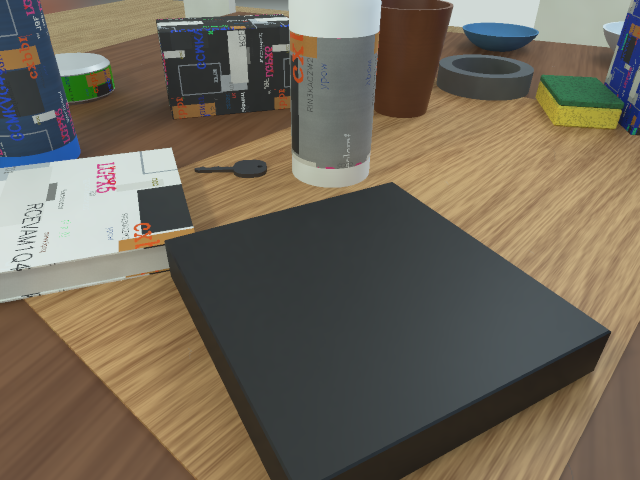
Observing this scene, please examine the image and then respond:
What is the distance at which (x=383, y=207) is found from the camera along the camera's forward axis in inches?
11.37

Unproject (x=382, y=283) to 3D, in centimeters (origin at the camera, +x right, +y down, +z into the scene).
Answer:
(2.9, 2.0, 22.9)

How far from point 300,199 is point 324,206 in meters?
0.061

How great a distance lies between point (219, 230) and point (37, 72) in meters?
0.205

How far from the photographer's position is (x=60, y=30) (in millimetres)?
4129

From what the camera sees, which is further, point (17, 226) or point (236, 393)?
point (17, 226)

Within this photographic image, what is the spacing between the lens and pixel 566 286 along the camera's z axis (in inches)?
10.60

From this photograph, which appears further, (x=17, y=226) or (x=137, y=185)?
(x=137, y=185)

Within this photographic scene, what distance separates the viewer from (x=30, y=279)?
253 mm

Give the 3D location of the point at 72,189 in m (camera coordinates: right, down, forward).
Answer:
(-0.158, -0.032, 0.317)

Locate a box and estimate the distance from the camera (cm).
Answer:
(225, 64), 46.9 cm

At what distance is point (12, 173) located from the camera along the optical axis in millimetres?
335

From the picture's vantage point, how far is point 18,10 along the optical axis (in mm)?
330

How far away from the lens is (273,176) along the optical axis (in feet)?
1.236

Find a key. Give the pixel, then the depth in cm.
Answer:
(239, 169), 37.9 cm

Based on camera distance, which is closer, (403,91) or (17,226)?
(17,226)

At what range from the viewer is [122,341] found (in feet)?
0.758

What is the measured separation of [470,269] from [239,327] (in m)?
0.113

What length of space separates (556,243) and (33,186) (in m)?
0.332
